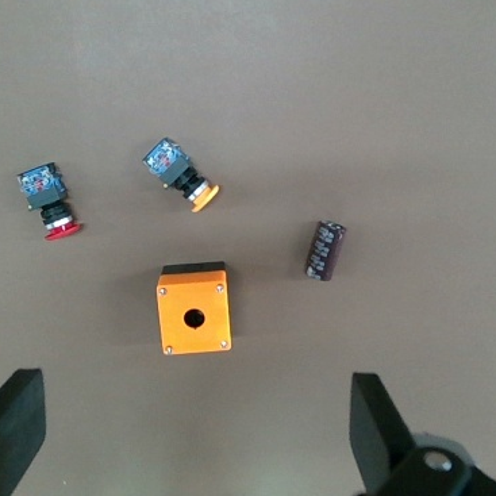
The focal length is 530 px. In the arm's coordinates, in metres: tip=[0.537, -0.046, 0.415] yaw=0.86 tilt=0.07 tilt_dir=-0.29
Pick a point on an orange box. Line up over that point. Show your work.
Orange box: pixel (193, 288)
Where the gripper would land: (213, 186)
Error right in the picture ≈ -0.021 m
Error up in the picture ≈ -0.098 m
Picture right, in the arm's axes = (cos(yaw), sin(yaw)) = (cos(0.86), sin(0.86)) = (0.652, 0.758)
Picture up, in the arm's axes = (-sin(yaw), cos(yaw)) = (-0.758, 0.652)
Move = error right × picture right + error up × picture up = -0.021 × (0.652, 0.758) + (-0.098) × (-0.758, 0.652) = (0.061, -0.080) m
New position = tip + move = (0.537, -0.046) + (0.061, -0.080) = (0.598, -0.126) m
Length of the move = √(0.061² + (-0.080)²) = 0.101 m
Lined up to begin with (within 0.02 m)? 0.101 ≥ 0.02, so no
